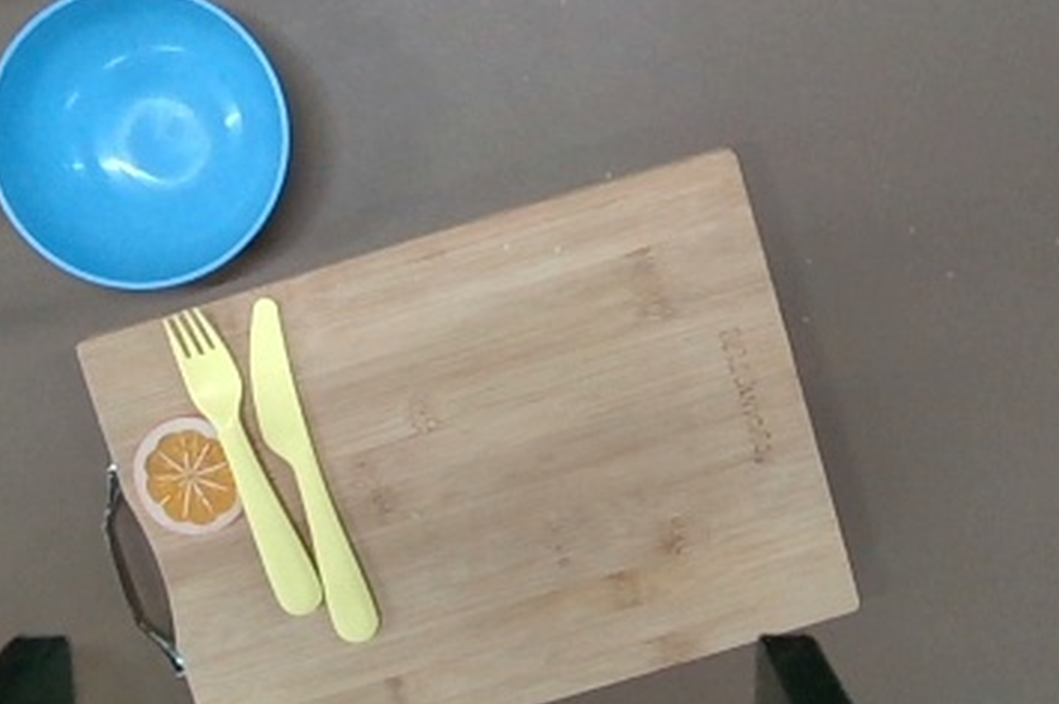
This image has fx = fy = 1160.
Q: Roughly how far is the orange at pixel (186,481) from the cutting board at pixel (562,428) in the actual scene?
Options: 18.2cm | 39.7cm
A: 18.2cm
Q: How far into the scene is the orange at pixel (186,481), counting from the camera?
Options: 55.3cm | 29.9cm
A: 55.3cm
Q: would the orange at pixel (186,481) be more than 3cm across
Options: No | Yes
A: Yes
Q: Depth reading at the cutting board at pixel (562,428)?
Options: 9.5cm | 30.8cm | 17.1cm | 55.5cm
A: 55.5cm
